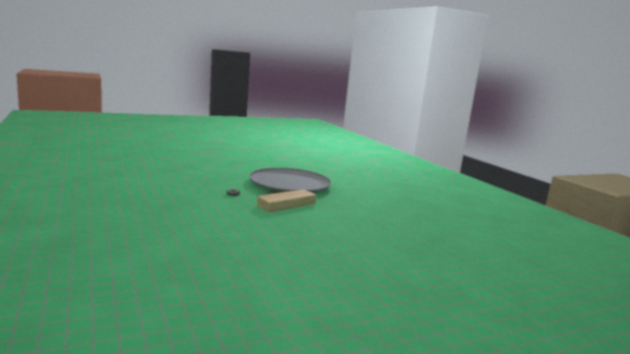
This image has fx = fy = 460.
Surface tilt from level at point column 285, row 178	1°
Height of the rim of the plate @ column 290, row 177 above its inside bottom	1.1 cm
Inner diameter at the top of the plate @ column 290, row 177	16.7 cm
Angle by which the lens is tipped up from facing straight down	75°
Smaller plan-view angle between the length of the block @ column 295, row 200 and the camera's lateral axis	41°
